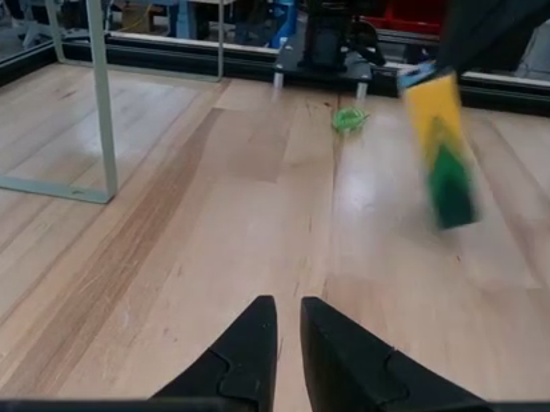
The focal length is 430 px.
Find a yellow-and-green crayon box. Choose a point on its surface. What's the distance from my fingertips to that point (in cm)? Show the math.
Where the fingertips would meet: pixel (291, 319), depth ≈ 11.0 cm
Yellow-and-green crayon box: pixel (432, 100), depth ≈ 25.8 cm
Ahead = object depth - fingertip depth = 25.8 - 11.0 = 14.8 cm
Right of the fingertips ≈ 9.9 cm
Down from the fingertips ≈ -10.5 cm
Straight-line distance = √(ahead² + right² + down²) = √(14.8² + 9.9² + (-10.5)²) = 20.7 cm
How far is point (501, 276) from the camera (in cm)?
27.5
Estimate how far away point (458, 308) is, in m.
0.250
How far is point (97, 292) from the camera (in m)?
0.241
